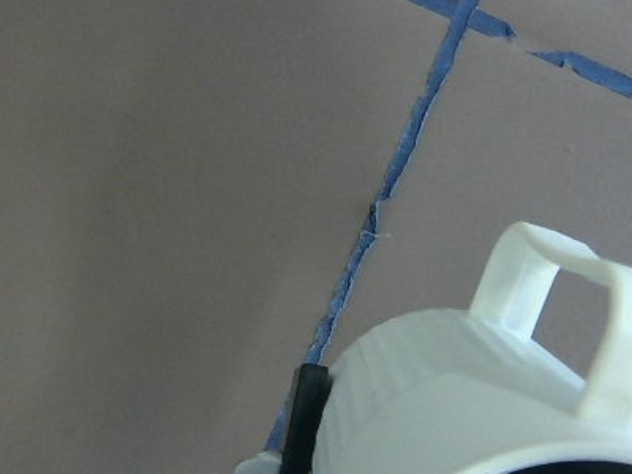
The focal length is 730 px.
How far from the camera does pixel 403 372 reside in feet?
0.616

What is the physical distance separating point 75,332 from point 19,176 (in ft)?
0.283

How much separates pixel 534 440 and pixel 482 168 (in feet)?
0.844

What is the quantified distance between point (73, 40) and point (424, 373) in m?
0.266

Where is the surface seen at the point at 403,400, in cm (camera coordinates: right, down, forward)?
(2.0, 3.8, 17.5)

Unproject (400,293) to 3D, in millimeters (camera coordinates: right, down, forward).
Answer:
(45, 30, 396)

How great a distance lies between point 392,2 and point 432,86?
0.155 ft

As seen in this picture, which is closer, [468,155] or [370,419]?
[370,419]

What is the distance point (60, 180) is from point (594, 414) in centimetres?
29.1

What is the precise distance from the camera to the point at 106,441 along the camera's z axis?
393 mm

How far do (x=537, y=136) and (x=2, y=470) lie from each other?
33.5 cm

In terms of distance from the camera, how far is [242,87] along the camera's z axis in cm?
37.2

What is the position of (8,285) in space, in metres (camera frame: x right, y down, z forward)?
(-0.159, 0.025, 0.375)

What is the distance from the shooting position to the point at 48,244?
14.74 inches

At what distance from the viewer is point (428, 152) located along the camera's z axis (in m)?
0.386

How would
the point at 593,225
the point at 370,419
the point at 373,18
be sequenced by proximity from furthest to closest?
1. the point at 593,225
2. the point at 373,18
3. the point at 370,419

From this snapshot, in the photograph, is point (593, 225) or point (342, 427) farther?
point (593, 225)

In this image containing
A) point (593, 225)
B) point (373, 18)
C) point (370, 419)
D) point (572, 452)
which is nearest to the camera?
point (572, 452)

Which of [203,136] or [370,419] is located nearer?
[370,419]

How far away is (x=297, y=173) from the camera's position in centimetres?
38.1

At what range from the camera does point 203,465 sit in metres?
0.400

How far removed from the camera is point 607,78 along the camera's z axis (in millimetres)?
390

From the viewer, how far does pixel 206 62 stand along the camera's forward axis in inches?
14.50
